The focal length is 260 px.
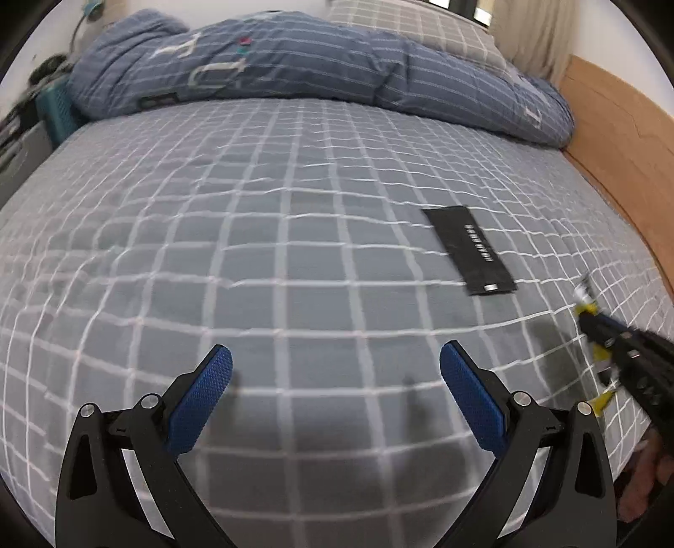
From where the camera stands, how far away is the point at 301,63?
0.441 meters

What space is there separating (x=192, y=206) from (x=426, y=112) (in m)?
0.630

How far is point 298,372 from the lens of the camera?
141 mm

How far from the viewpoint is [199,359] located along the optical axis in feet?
0.439

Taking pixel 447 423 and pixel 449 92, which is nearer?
pixel 447 423

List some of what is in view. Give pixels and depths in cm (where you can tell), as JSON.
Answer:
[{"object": "checked pillow", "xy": [413, 25]}, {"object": "black sachet", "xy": [470, 249], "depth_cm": 21.8}, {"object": "yellow wrapper", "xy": [586, 305]}, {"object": "rumpled blue duvet", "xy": [294, 68], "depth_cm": 44.9}]

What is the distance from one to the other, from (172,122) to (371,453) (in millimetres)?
631

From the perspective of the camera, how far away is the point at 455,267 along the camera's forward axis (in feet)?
0.668

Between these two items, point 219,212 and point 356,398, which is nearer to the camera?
point 356,398

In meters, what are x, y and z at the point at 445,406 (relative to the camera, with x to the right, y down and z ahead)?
(0.066, 0.077, 0.131)

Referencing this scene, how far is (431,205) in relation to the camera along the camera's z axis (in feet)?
0.864

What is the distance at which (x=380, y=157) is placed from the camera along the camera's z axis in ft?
1.102

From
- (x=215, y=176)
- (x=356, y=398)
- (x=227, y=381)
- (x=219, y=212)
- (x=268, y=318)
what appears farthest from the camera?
(x=215, y=176)

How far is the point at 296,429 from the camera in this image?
0.395ft

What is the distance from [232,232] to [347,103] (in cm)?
52.6

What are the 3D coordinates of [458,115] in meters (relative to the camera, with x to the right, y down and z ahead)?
(0.345, -0.450, 0.561)

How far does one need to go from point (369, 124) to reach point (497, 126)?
50.0 centimetres

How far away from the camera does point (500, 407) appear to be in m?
0.063
